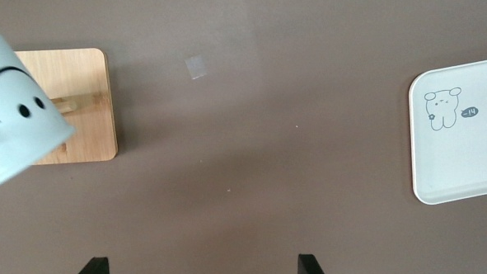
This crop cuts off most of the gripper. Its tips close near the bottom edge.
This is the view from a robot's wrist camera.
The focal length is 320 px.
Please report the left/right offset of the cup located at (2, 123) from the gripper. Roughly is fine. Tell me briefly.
0.14 metres left, roughly.
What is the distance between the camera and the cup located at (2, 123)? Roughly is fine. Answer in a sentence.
The cup located at (2, 123) sits about 0.21 metres away.
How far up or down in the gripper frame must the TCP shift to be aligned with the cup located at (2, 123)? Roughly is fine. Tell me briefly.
Looks like 0.07 metres up.
